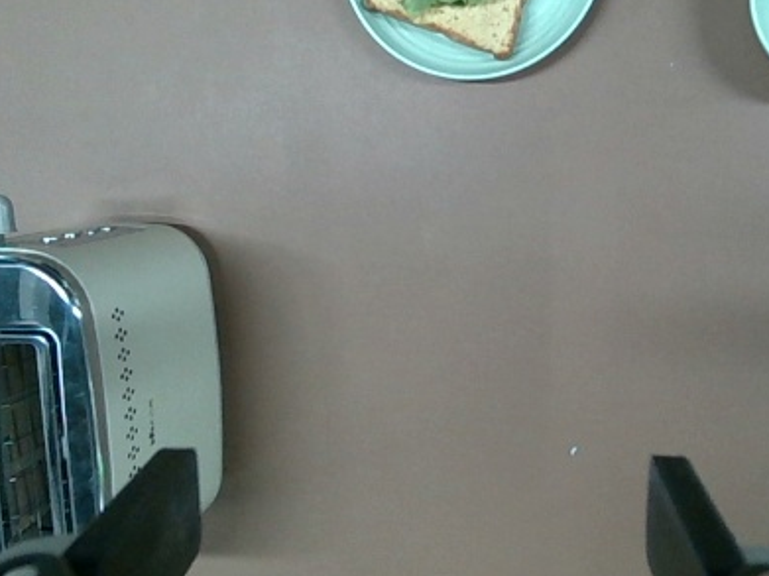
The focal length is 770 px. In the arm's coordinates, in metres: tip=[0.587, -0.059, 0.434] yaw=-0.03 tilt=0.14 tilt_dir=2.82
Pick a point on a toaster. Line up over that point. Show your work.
Toaster: at (79, 333)
Going straight down, the gripper lands at: (535, 261)
Error right in the image ≈ -0.265 m
Error up in the image ≈ -0.023 m
Image right, in the arm's axes = (cos(yaw), sin(yaw)) = (cos(-0.03), sin(-0.03)) = (1.000, -0.030)
Image up, in the arm's axes = (-sin(yaw), cos(yaw)) = (0.030, 1.000)
Move = error right × image right + error up × image up = -0.265 × (1.000, -0.030) + (-0.023) × (0.030, 1.000) = (-0.266, -0.015) m
Goal = tip + move = (0.587, -0.059) + (-0.266, -0.015) = (0.321, -0.074) m
Distance to move = √((-0.266)² + (-0.015)²) = 0.266 m
Already lined up (within 0.02 m)? 0.266 ≥ 0.02, so no
